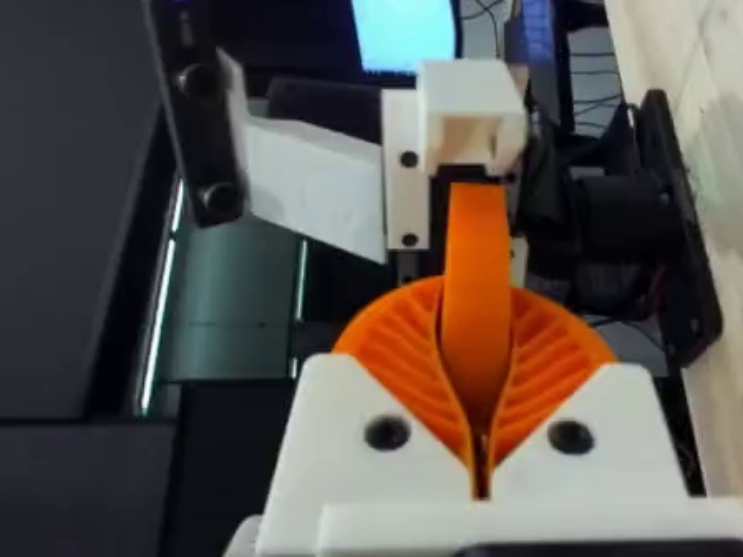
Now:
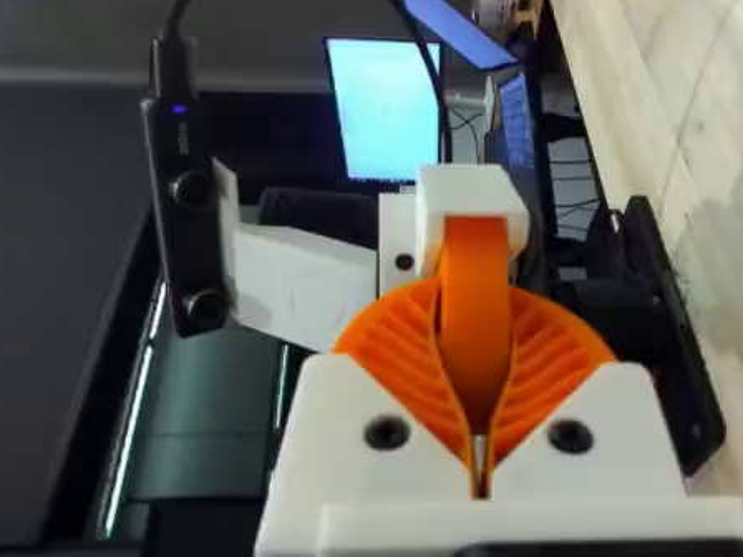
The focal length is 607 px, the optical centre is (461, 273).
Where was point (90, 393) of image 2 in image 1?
[117, 283]
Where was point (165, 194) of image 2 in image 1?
[172, 86]
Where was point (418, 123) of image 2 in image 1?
[432, 12]
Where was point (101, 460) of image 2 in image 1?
[134, 346]
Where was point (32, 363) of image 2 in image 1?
[59, 254]
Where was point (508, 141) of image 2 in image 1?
[527, 31]
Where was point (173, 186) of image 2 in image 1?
[179, 79]
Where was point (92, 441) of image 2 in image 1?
[123, 328]
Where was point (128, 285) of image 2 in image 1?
[146, 178]
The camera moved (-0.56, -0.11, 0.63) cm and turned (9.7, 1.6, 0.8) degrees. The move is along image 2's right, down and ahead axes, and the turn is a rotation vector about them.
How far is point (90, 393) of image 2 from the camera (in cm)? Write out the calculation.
Match in image 1: (117, 283)
Lens distortion: small
Without the rotation = (117, 283) rotated by (-9.7, -1.6, -0.8) degrees = (89, 393)
Disparity in x = 89 - 90 = -1 px, too small to triangulate
Estimated depth: about 236.9 cm
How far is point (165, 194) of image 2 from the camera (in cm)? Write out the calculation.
Match in image 1: (172, 86)
Lens distortion: small
Without the rotation = (172, 86) rotated by (-9.7, -1.6, -0.8) degrees = (160, 196)
Disparity in x = 160 - 165 = -5 px, too small to triangulate
Estimated depth: about 28.6 cm
